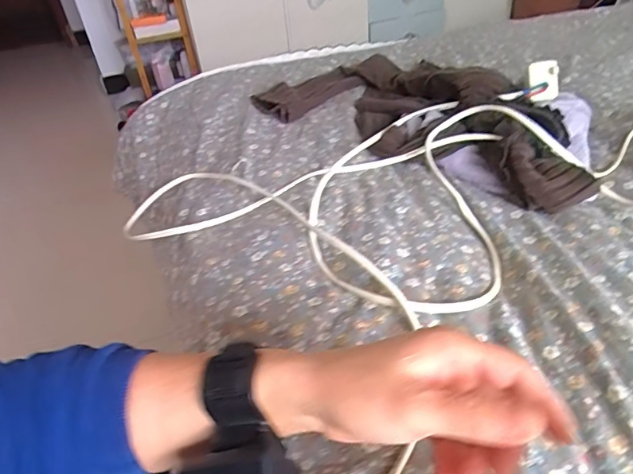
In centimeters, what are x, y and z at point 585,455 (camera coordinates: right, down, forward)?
(18.7, 15.2, 32.3)

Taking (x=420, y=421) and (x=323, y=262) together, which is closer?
(x=420, y=421)

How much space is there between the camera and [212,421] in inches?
11.26

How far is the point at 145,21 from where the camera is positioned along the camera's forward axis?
7.076ft

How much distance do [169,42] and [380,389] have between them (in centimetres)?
259.3

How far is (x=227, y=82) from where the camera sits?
901 millimetres

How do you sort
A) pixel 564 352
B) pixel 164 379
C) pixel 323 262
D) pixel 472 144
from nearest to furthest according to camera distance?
1. pixel 164 379
2. pixel 564 352
3. pixel 323 262
4. pixel 472 144

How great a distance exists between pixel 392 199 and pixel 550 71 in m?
0.300

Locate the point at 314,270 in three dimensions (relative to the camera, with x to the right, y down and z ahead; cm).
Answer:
(-0.2, 3.4, 47.3)

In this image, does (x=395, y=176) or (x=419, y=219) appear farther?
(x=395, y=176)

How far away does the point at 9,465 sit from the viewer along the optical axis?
274mm

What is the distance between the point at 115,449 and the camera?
0.978 ft

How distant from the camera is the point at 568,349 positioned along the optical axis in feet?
1.254

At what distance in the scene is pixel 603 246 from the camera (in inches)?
19.07

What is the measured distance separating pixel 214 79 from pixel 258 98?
0.180m

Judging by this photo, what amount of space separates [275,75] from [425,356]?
778 mm

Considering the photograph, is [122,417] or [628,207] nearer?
[122,417]

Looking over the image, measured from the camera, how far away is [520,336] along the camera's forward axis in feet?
1.306

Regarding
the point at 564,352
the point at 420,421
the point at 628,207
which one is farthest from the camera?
the point at 628,207

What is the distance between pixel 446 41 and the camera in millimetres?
997

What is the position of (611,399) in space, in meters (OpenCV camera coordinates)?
(0.215, 0.119, 0.339)

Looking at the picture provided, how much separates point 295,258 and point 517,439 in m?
0.300

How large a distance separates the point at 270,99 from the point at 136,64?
2217mm
